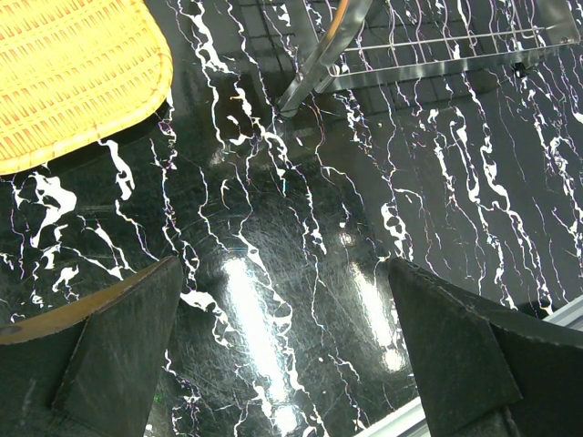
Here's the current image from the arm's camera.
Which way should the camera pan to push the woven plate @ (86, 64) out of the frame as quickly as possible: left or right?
Right.
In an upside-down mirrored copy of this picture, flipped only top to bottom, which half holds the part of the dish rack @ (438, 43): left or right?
Right.
